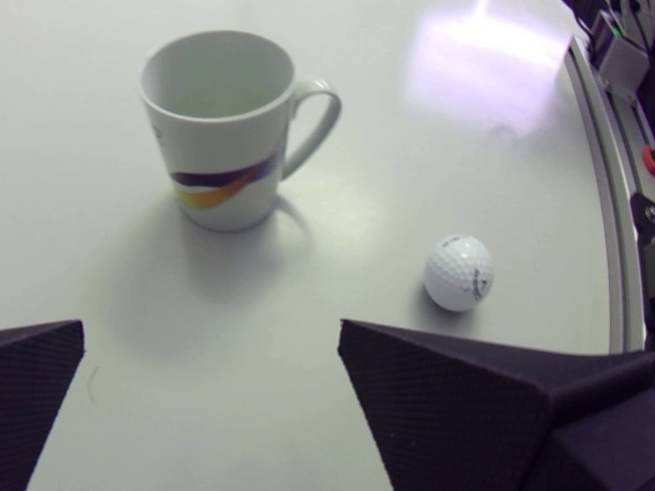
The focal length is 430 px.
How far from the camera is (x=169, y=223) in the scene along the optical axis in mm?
258

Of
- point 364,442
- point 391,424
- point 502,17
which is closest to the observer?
point 391,424

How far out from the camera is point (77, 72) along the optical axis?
33.0 centimetres

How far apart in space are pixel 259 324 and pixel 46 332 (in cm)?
16.2

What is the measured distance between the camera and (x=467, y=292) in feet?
0.751

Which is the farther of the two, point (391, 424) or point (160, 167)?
point (160, 167)

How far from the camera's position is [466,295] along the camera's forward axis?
0.755ft

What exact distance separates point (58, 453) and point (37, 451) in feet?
0.476

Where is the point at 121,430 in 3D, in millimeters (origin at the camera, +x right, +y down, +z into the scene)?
(-101, 100, 189)

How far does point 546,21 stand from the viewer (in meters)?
0.532

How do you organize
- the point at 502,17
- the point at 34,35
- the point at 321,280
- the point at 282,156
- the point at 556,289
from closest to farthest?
the point at 282,156 < the point at 321,280 < the point at 556,289 < the point at 34,35 < the point at 502,17

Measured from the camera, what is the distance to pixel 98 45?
1.167ft

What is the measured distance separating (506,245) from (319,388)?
0.545 ft

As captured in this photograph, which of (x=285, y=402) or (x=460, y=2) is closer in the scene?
(x=285, y=402)

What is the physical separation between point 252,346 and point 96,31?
380 mm

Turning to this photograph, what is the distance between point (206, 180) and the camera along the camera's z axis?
8.18 inches

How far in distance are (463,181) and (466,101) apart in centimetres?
10.4

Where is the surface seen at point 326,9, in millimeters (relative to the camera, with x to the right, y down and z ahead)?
(13, -262, 430)

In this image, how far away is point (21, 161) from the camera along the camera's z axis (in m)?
0.266

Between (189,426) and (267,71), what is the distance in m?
0.195

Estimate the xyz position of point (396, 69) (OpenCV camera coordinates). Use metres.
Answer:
(0.073, -0.162, 0.379)

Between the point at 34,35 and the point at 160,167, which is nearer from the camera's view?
the point at 160,167

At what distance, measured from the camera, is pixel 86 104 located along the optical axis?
306mm
